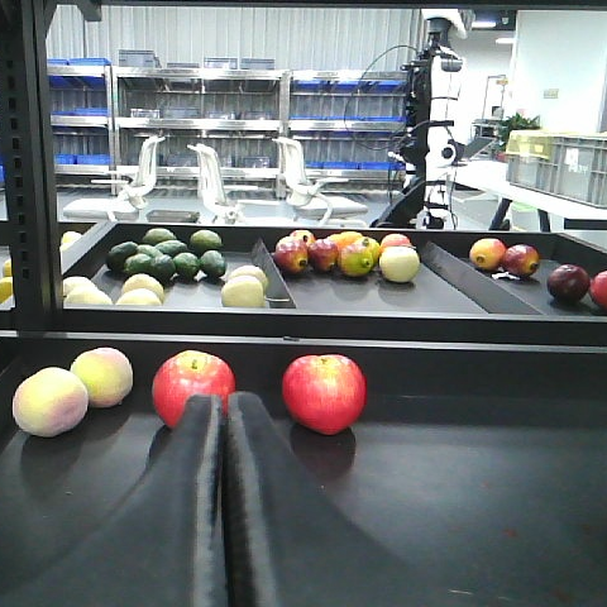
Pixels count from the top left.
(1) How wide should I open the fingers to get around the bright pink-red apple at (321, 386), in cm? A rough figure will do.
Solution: 9 centimetres
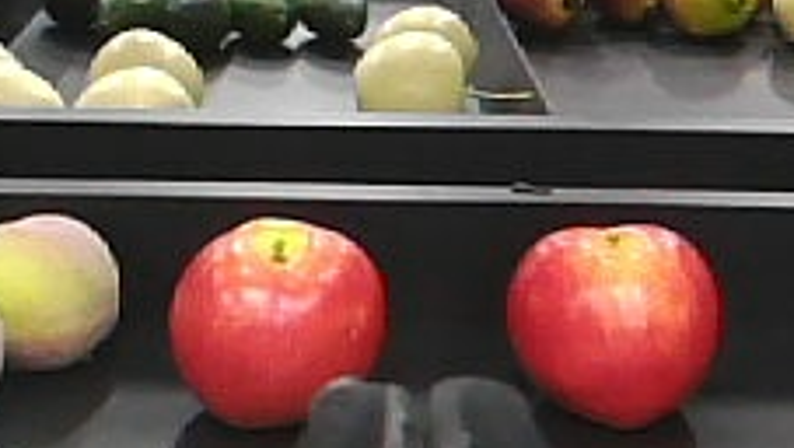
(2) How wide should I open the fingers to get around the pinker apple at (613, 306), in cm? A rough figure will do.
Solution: 10 centimetres
